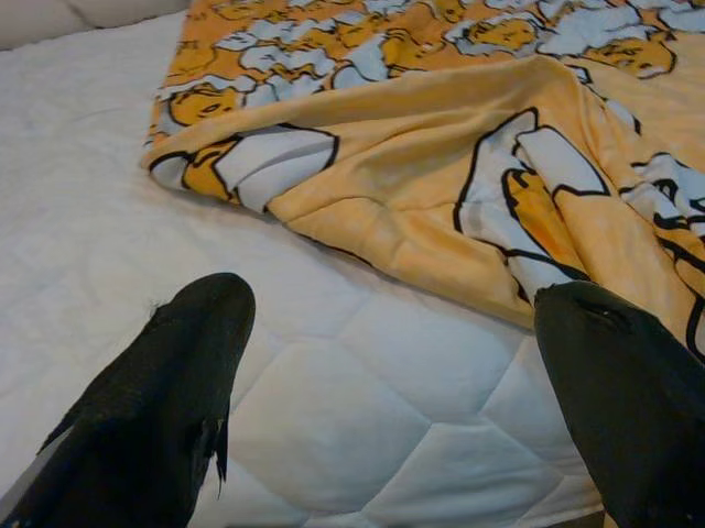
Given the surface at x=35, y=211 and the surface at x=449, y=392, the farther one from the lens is the surface at x=35, y=211.
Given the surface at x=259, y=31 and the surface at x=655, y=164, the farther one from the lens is the surface at x=259, y=31.
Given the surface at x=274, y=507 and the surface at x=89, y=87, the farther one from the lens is the surface at x=89, y=87.
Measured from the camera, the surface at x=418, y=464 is 30.2 centimetres away.
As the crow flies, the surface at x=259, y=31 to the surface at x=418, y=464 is 82.7 centimetres.
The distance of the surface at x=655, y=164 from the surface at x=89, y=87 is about 83.9 centimetres.
